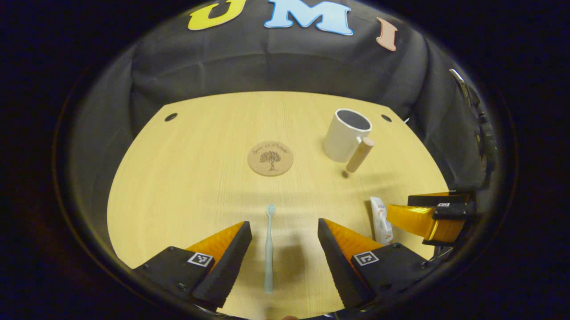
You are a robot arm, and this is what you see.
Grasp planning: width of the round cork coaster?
9.0cm
